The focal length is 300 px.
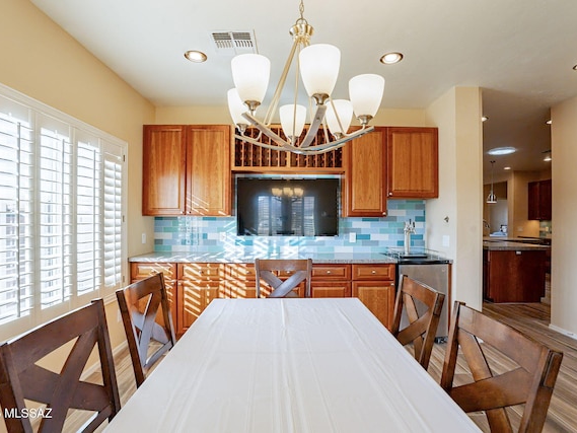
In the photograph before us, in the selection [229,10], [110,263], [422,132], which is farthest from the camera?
[422,132]

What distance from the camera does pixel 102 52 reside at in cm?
249

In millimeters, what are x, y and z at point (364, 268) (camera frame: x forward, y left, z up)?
(3160, -803, -546)

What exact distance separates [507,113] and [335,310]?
3.67 m

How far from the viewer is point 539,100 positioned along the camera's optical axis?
11.1ft

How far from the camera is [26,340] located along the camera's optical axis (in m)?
0.81

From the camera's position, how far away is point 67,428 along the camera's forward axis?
1.88 meters

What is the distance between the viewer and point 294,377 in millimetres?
1040

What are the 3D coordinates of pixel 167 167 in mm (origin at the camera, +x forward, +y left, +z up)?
(3423, 1383, 558)

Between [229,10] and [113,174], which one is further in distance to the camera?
[113,174]

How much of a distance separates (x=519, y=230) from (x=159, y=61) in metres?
9.43

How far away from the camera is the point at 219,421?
82cm

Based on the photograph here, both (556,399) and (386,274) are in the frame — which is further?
(386,274)

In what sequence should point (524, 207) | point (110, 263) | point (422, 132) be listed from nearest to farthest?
point (110, 263), point (422, 132), point (524, 207)

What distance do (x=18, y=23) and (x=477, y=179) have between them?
3878mm

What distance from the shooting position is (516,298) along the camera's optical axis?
4831mm

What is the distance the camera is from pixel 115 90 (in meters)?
2.87

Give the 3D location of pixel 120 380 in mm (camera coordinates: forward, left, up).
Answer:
(2408, 1357, -1324)

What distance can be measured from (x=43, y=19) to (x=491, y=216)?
39.4 ft

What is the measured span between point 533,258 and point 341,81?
4408 mm

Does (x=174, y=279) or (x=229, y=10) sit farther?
(x=174, y=279)

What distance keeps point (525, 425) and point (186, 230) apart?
3.51m

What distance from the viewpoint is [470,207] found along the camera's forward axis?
306 cm
